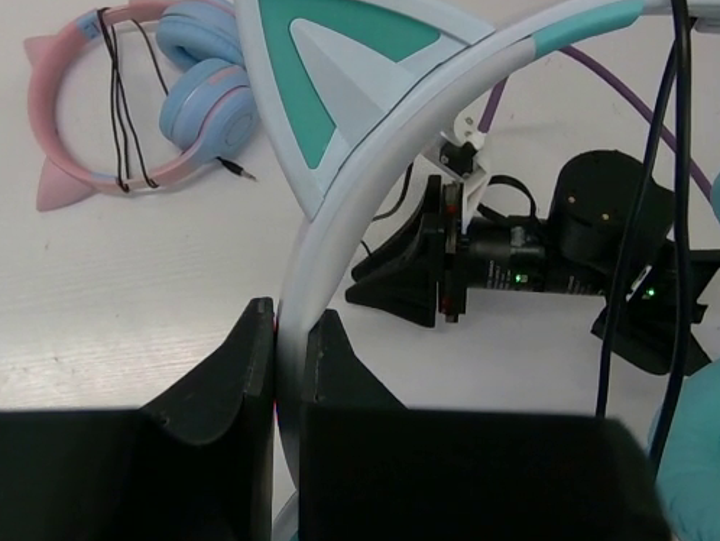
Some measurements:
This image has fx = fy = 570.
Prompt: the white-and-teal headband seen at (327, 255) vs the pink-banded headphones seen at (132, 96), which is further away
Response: pink-banded headphones

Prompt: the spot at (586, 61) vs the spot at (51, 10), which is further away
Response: spot at (586, 61)

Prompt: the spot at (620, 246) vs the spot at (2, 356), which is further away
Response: spot at (2, 356)

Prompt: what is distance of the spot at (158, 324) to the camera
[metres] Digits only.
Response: 0.474

